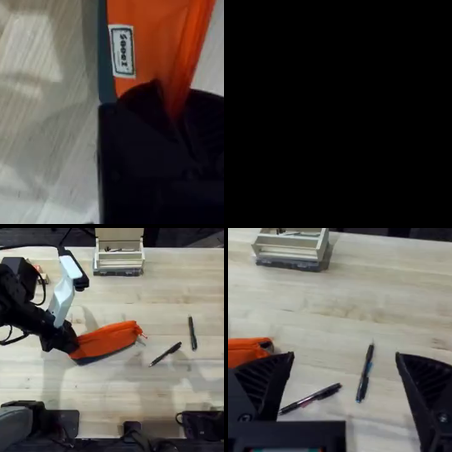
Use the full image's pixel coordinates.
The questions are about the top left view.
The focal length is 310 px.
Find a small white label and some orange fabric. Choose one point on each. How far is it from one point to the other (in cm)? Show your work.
Small white label: at (120, 50), depth ≈ 20.6 cm
Orange fabric: at (151, 3), depth ≈ 18.8 cm
Difference in the image plane ≈ 3.2 cm
Depth difference = 20.6 - 18.8 = 1.8 cm
Total distance = √(difference in the image plane² + depth difference²) = √(3.2² + 1.8²) = 3.7 cm
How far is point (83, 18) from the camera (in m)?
0.251
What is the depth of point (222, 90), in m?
0.288
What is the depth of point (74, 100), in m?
0.262
